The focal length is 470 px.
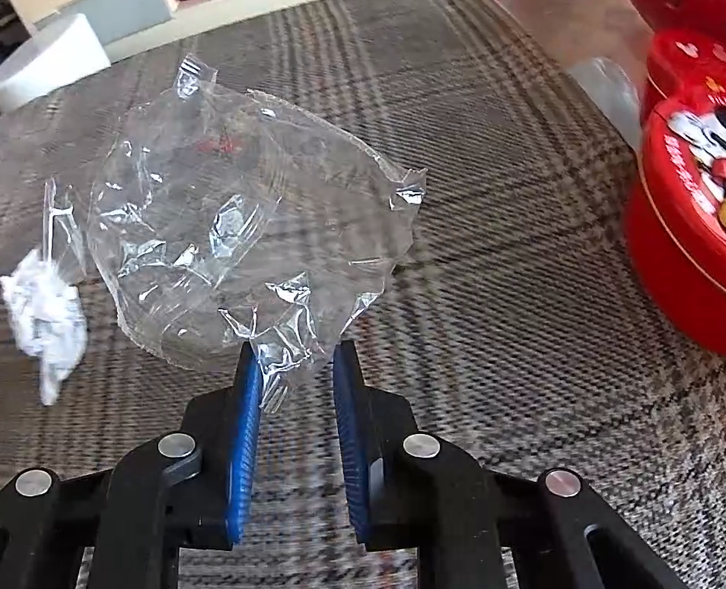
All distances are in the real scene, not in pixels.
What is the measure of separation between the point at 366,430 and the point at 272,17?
338 mm

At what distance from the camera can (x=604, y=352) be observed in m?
0.143

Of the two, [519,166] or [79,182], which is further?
[79,182]

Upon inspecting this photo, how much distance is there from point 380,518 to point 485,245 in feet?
0.412

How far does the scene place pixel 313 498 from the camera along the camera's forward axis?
5.27 inches

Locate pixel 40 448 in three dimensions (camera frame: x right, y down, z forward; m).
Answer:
(-0.127, 0.067, 0.151)

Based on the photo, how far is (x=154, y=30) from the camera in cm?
114.6

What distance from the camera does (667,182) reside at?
126 millimetres

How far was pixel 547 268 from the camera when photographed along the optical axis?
162 millimetres

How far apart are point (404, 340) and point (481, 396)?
3.2cm

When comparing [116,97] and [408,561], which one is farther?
[116,97]

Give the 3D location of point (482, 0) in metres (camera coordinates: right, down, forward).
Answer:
(0.092, -0.201, 0.276)

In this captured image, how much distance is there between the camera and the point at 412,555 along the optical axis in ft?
0.397

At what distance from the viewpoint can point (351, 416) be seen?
8.9 cm

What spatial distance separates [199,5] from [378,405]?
1413 mm

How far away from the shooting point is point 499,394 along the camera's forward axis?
0.143 metres

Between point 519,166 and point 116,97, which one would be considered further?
point 116,97
